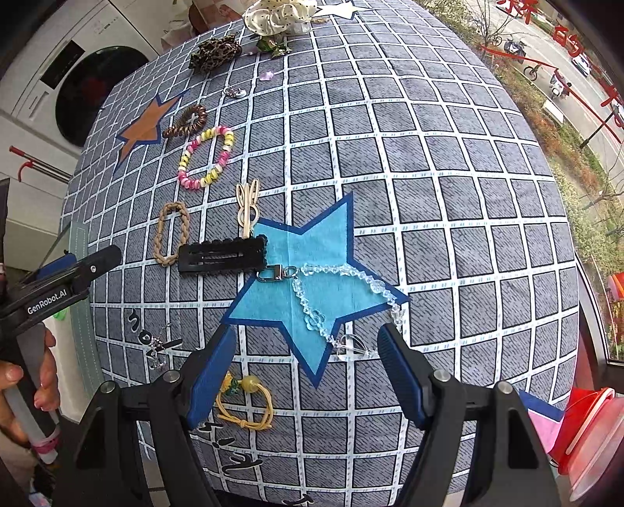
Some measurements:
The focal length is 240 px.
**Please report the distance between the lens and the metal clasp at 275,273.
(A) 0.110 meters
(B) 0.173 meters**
B

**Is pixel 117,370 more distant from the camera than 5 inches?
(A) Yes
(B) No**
A

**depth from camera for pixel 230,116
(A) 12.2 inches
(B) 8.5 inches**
B

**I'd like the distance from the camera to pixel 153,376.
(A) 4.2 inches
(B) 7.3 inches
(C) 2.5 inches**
B

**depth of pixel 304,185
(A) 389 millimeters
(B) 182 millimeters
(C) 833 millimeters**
B

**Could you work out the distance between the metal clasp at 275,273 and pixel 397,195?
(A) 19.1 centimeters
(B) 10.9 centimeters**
B

